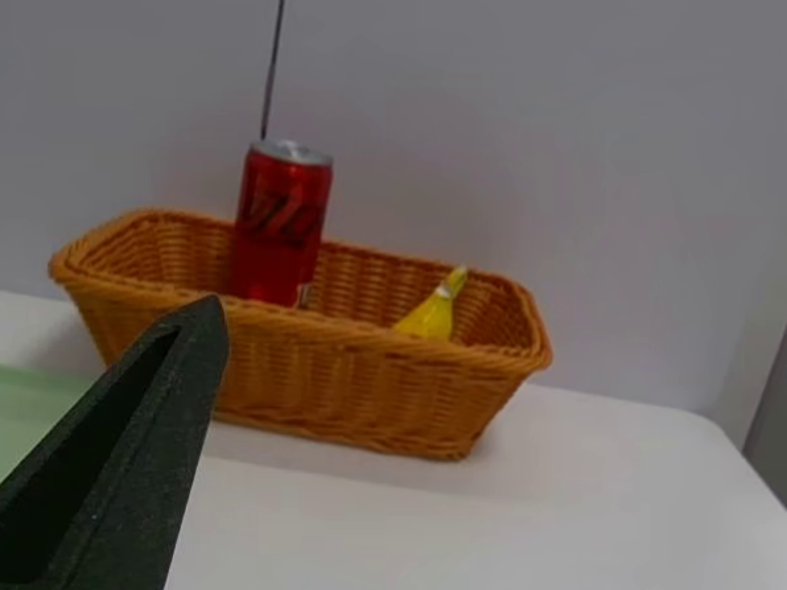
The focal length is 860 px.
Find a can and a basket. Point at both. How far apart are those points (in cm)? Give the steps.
Can: at (291, 170), depth ≈ 53.4 cm
Basket: at (338, 382), depth ≈ 50.2 cm
Offset across the image ≈ 13.5 cm
Depth offset = 53.4 − 50.2 = 3.2 cm
Total distance = √(offset across the image² + depth offset²) = √(13.5² + 3.2²) = 13.9 cm
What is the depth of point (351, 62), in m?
0.606
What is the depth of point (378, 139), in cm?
62.6
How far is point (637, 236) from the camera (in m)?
0.667
